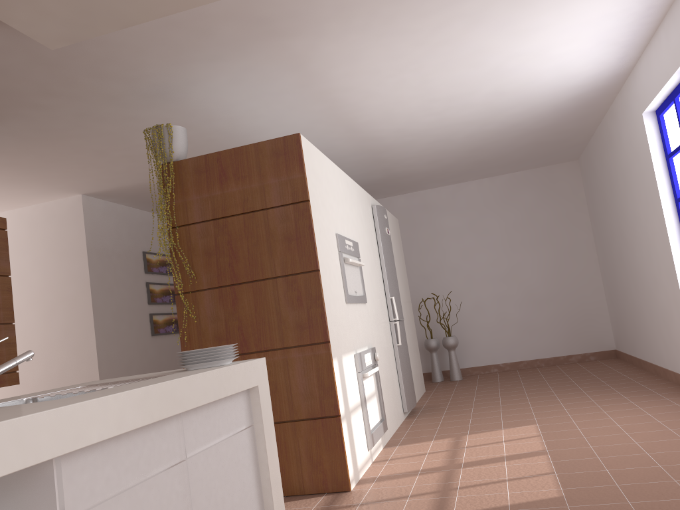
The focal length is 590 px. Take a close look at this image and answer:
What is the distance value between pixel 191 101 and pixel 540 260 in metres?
5.12

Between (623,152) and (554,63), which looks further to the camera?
(623,152)

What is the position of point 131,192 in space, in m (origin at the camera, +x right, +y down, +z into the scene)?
(-2.10, -0.63, 5.92)

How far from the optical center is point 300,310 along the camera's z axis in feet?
10.8

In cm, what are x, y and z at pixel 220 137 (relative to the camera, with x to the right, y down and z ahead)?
(-96, -94, 472)

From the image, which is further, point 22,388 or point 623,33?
point 22,388

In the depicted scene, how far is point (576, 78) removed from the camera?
4576 millimetres

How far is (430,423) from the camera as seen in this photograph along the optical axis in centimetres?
473

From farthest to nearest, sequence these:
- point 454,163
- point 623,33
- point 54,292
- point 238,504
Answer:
1. point 454,163
2. point 54,292
3. point 623,33
4. point 238,504

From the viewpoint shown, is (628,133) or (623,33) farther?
(628,133)

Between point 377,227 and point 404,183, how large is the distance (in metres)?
2.23

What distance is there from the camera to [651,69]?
4.15 metres

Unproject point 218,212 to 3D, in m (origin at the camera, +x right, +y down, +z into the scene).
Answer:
(-0.72, -0.25, 3.46)

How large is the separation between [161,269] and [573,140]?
16.0 ft

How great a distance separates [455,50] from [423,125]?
142 cm

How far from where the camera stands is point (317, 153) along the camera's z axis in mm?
3691

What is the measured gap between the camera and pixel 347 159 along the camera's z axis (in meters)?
5.88

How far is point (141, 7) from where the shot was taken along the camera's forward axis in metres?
2.55

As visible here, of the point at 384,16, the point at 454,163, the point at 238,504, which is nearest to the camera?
the point at 238,504

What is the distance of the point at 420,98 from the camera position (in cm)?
451

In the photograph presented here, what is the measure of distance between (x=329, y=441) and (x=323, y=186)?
153 centimetres

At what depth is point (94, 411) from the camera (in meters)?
1.36

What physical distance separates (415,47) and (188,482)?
9.39ft
